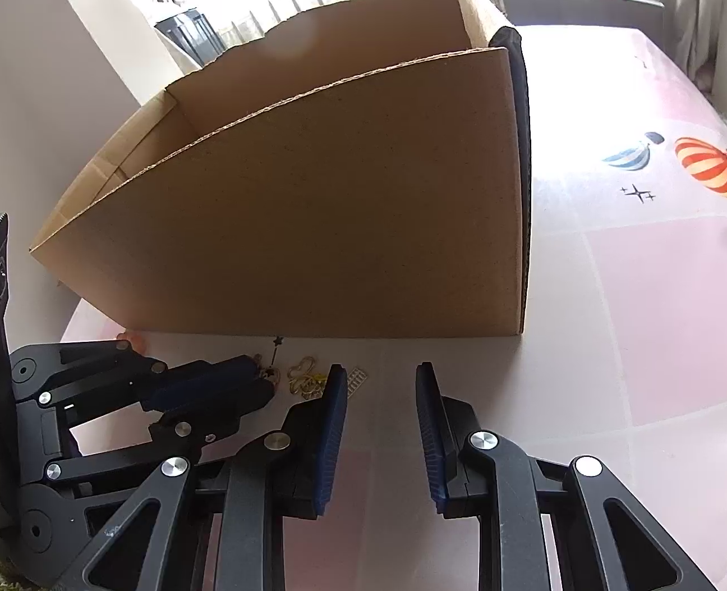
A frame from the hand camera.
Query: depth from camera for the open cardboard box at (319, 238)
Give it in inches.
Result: I'd say 3.5 inches.
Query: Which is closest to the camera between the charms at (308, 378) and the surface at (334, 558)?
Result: That would be the surface at (334, 558).
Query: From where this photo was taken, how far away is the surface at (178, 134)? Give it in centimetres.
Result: Close to 28.0 centimetres.
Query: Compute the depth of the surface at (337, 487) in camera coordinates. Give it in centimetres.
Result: Close to 11.9 centimetres.
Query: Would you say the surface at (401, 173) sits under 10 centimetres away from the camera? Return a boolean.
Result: true
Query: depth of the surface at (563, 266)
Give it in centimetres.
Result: Approximately 13.2 centimetres.
